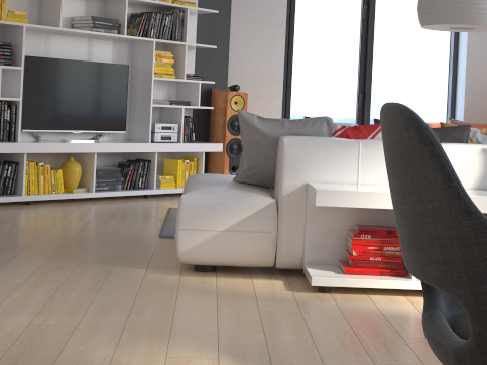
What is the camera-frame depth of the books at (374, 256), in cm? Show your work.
Edge pixels: (347, 254), (402, 258)
Real size across the line of sight: about 27.5 cm
Size in the image = sqrt((402 - 347)^2 + (258 - 254)^2) = 55 px
Focal length: about 890 px
Distance = focal length * real size / size in the image = 890 * 27.5 / 55 = 445.0 cm
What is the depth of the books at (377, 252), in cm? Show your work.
Edge pixels: (346, 251), (401, 253)
Real size across the line of sight: about 27.5 cm
Size in the image = sqrt((401 - 346)^2 + (253 - 251)^2) = 55 px
Distance = focal length * real size / size in the image = 890 * 27.5 / 55 = 445.0 cm
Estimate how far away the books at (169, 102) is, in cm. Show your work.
Edge pixels: (152, 101), (190, 103)
Real size across the line of sight: about 37.3 cm
Size in the image = sqrt((190 - 152)^2 + (103 - 101)^2) = 38 px
Distance = focal length * real size / size in the image = 890 * 37.3 / 38 = 873.6 cm
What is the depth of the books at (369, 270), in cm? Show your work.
Edge pixels: (339, 267), (405, 270)
Real size across the line of sight: about 33.1 cm
Size in the image = sqrt((405 - 339)^2 + (270 - 267)^2) = 66 px
Distance = focal length * real size / size in the image = 890 * 33.1 / 66 = 446.3 cm
